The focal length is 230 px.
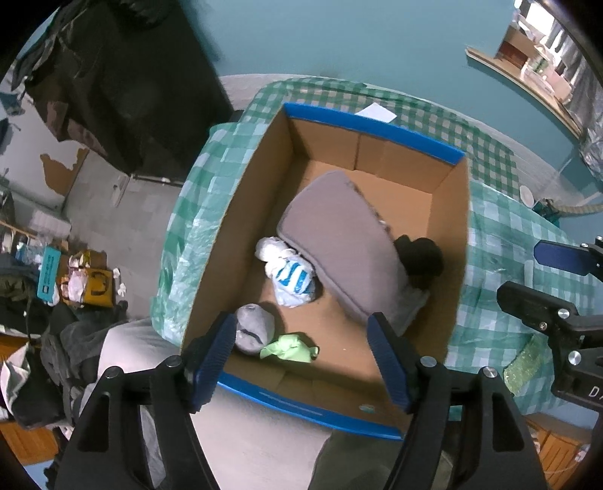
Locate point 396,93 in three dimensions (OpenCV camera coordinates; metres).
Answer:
(0.376, -0.627, 0.687)

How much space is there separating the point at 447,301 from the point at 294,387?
0.582 ft

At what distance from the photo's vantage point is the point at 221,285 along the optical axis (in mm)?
233

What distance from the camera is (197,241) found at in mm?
319

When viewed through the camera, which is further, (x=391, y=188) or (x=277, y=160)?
(x=391, y=188)

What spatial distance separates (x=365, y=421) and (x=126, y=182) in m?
1.825

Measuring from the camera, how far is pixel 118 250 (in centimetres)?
115.6

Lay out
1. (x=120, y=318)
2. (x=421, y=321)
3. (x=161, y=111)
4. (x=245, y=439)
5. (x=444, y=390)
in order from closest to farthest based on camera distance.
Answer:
(x=444, y=390) → (x=421, y=321) → (x=245, y=439) → (x=161, y=111) → (x=120, y=318)

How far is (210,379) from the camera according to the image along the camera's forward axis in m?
0.076

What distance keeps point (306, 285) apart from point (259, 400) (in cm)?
12.7

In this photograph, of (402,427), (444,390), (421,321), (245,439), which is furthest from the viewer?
(245,439)

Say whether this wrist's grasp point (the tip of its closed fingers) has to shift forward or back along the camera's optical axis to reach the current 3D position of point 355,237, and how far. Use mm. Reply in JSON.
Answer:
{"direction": "forward", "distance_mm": 100}

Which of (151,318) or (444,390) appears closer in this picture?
(444,390)

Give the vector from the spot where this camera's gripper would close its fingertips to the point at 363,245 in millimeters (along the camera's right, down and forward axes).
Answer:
(63, -43, 93)

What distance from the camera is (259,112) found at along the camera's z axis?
777 mm

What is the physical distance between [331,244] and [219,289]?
0.129 m

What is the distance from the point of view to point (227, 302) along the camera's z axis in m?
0.257

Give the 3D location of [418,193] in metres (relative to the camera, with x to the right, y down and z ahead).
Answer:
(0.174, -0.088, 0.301)

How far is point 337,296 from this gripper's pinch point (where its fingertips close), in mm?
123

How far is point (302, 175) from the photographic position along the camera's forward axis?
326mm

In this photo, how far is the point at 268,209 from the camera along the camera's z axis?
30.3 cm

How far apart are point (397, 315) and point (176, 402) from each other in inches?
8.14

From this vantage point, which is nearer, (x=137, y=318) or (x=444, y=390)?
(x=444, y=390)

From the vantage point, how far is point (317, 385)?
24.2cm

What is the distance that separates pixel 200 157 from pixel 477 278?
0.487m

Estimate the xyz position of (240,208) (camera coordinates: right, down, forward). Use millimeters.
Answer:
(-62, -47, 229)

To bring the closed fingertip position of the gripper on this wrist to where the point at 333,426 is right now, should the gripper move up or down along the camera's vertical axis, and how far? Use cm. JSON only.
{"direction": "down", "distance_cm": 11.1}
